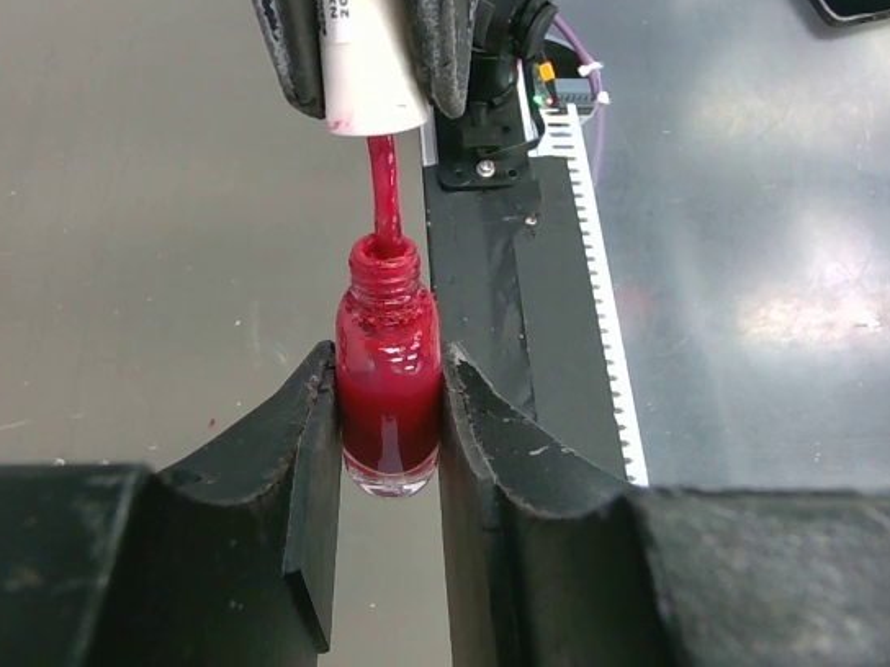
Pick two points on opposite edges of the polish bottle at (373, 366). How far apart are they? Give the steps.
Physical size ≈ 1.9 cm
Edge pixels: (337, 366), (440, 366)
Size in the image = 440 - 337 = 103 px
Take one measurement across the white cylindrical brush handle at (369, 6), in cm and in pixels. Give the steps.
Physical size ≈ 1.2 cm
Edge pixels: (317, 11), (402, 3)
Size in the image = sqrt((402 - 317)^2 + (11 - 3)^2) = 85 px
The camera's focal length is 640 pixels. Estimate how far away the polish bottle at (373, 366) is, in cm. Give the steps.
Distance = focal length * physical size / size in the image = 640 * 1.9 / 103 = 11.8 cm
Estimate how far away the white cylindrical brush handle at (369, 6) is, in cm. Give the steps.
Distance = focal length * physical size / size in the image = 640 * 1.2 / 85 = 9.0 cm
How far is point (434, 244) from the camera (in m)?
0.464
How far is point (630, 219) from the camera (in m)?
0.480
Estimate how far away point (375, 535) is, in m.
0.388
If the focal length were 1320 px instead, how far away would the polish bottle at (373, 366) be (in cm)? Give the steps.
Distance = focal length * physical size / size in the image = 1320 * 1.9 / 103 = 24.3 cm
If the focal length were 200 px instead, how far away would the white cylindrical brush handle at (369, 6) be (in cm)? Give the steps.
Distance = focal length * physical size / size in the image = 200 * 1.2 / 85 = 2.8 cm
